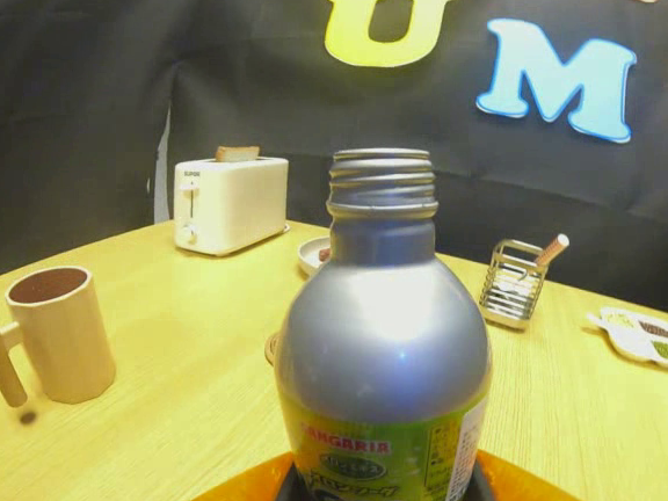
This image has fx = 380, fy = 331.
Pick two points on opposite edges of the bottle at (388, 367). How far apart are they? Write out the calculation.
Real size ≈ 5.5 cm
Edges: (276, 367), (489, 367)
Apparent size = 489 - 276 = 213 px
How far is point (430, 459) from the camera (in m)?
0.093
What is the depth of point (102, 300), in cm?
42.1
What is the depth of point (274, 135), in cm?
85.5
